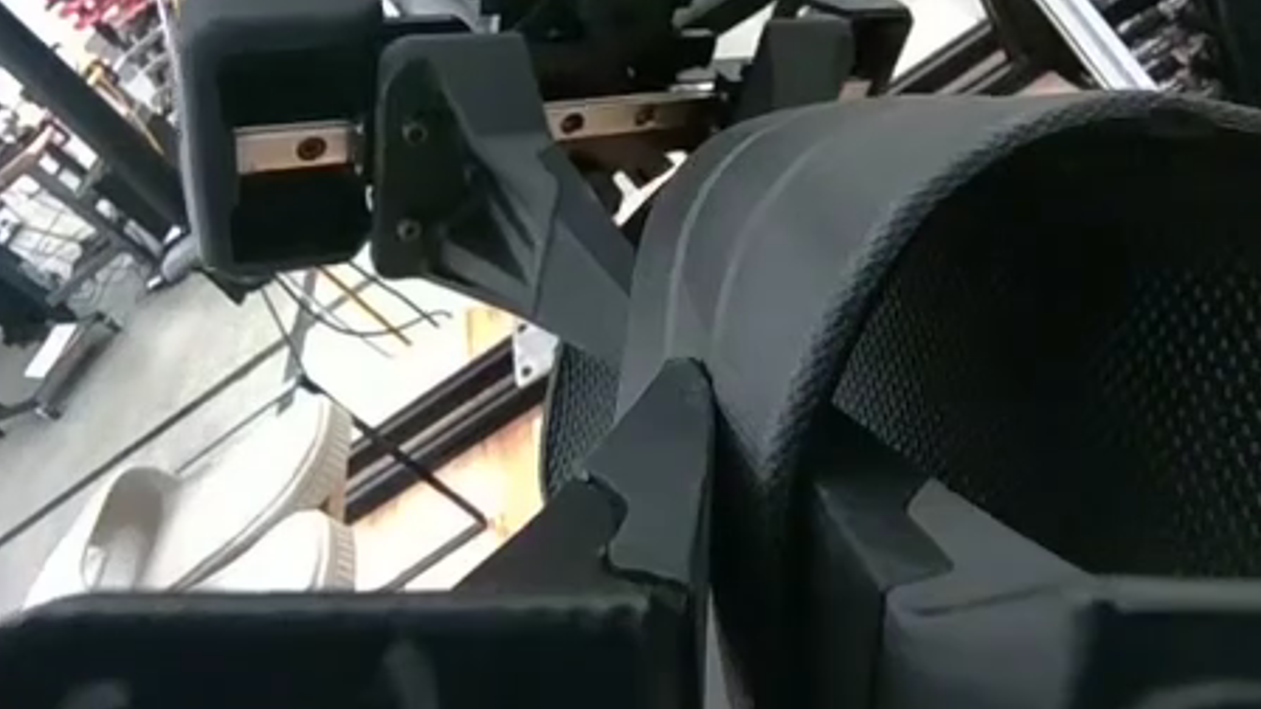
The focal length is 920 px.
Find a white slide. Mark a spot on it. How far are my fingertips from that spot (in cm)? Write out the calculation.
Where the fingertips would meet: pixel (723, 401), depth ≈ 11.0 cm
White slide: pixel (164, 527), depth ≈ 53.9 cm
Ahead = object depth - fingertip depth = 53.9 - 11.0 = 42.9 cm
Right of the fingertips ≈ -29.2 cm
Down from the fingertips ≈ 15.1 cm
Distance = sqrt(ahead^2 + right^2 + down^2) = sqrt(42.9^2 + (-29.2)^2 + 15.1^2) = 54.0 cm
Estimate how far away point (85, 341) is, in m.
4.164
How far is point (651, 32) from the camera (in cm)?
21.6
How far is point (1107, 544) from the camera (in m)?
0.134
